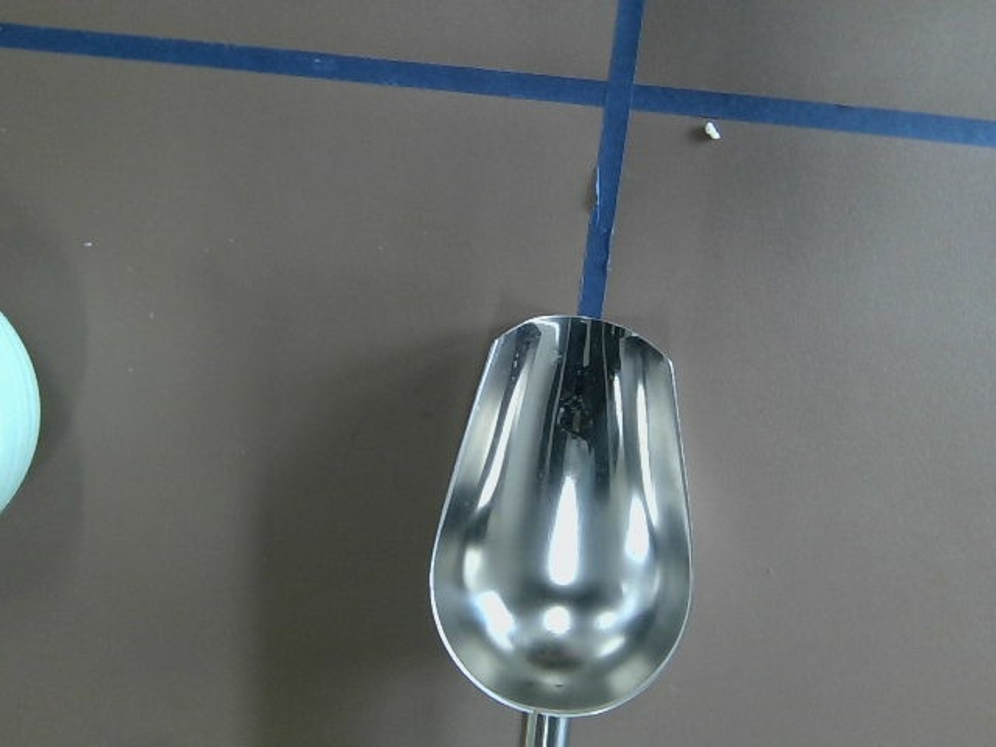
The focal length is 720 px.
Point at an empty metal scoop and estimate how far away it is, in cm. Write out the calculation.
Location: (561, 512)
Edges: (533, 712), (616, 326)
Size in pixels = sqrt((616 - 533)^2 + (712 - 326)^2) = 395 px
Actual size ≈ 14.8 cm
Distance from the camera = focal length * actual size / size in pixels = 720 * 14.8 / 395 = 27.0 cm
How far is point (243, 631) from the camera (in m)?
0.317
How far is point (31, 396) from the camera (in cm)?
29.7
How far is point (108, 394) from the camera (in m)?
0.312
